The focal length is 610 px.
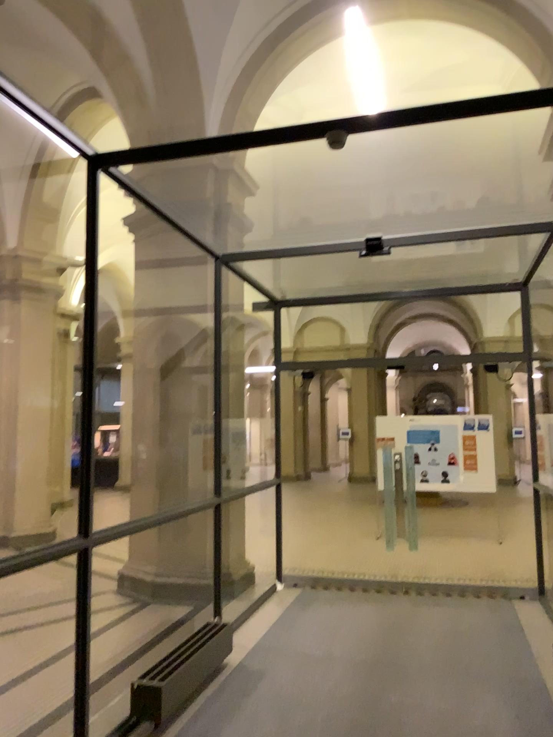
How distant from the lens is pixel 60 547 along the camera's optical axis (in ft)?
9.70

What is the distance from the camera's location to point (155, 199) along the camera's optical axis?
3.87m

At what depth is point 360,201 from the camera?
12.9ft

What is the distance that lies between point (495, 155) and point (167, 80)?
6.22 ft

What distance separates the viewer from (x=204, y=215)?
444 cm

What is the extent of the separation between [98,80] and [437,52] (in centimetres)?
142

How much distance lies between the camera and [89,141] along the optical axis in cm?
323

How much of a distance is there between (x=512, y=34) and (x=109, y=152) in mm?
2042

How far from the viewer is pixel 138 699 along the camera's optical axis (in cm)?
342

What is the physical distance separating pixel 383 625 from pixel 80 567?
2842mm

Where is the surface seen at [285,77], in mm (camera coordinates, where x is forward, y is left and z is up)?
(2793, -45, 1290)

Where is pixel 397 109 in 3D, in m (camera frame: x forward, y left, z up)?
(2.91, -0.58, 1.19)

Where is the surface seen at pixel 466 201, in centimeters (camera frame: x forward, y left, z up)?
(392, -122, 102)

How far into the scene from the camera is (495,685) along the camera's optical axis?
408 cm

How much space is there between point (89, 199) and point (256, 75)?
3.88 feet

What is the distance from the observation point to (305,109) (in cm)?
298

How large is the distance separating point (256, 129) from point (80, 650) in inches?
109

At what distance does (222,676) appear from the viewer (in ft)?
14.1
